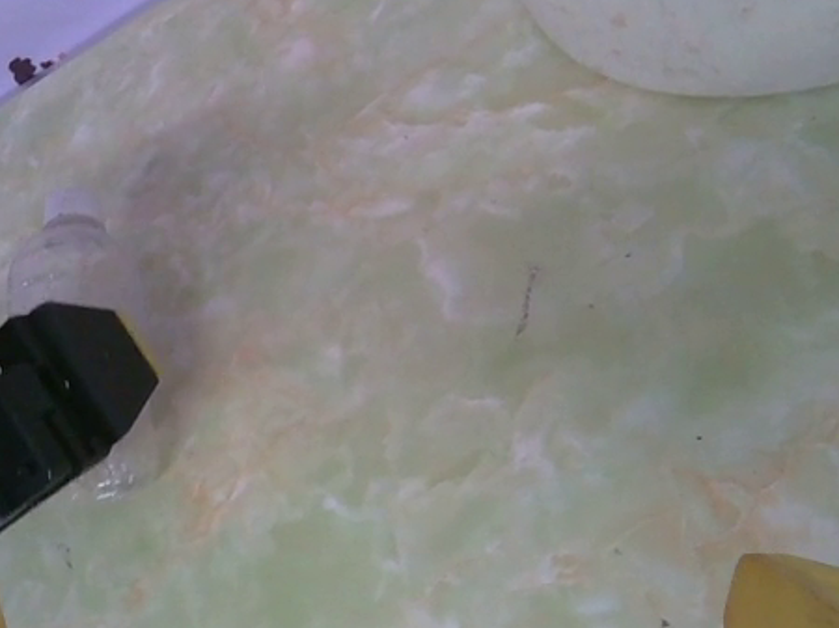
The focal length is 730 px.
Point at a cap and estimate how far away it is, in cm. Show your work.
Location: (71, 202)
Edges: (47, 204), (99, 204)
Size in the image = 99 - 47 = 52 px
Physical size ≈ 2.8 cm
Depth = focal length * physical size / size in the image = 730 * 2.8 / 52 = 39.3 cm
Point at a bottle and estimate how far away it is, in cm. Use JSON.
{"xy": [71, 263], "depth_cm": 34.6}
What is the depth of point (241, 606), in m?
0.288
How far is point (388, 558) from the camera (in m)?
0.262
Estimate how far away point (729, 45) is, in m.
0.229
